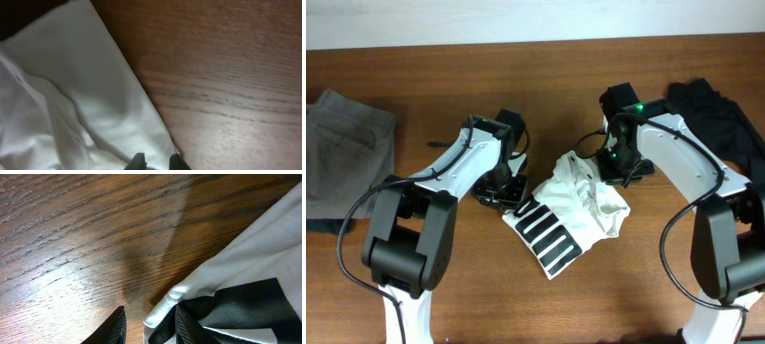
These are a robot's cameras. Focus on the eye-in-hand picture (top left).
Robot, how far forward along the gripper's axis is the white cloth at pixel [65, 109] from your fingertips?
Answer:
Around 0.051 m.
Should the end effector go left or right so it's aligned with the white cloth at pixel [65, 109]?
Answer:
Left.
